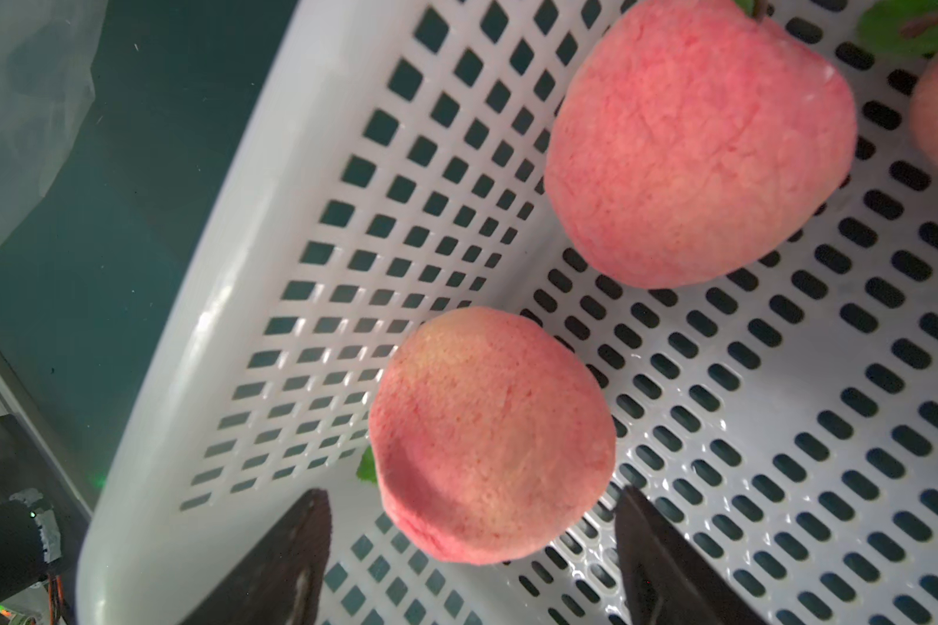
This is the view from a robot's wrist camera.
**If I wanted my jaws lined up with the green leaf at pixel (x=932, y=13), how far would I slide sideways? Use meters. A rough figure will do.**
Right by 0.13 m

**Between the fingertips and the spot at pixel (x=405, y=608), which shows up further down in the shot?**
The spot at pixel (x=405, y=608)

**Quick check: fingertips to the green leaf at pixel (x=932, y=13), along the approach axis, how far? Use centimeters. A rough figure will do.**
About 7 cm

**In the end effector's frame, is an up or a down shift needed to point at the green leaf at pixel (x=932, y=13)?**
Up

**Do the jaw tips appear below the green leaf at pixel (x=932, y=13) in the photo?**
Yes

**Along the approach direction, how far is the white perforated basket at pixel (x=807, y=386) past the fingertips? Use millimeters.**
About 42 mm

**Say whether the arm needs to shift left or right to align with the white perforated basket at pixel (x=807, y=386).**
Right

